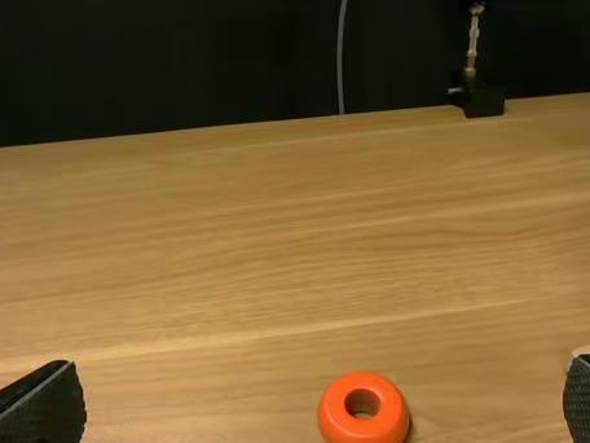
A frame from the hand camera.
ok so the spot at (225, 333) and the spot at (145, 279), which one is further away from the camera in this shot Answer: the spot at (145, 279)
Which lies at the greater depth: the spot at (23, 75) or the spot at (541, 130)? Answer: the spot at (23, 75)
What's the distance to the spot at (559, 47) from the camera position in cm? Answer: about 72.8 cm
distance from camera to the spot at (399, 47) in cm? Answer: about 67.9 cm
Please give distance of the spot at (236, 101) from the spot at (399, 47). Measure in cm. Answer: about 23.6 cm
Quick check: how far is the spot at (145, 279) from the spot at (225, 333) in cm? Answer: about 8.7 cm
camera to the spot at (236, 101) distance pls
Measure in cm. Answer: about 70.4 cm
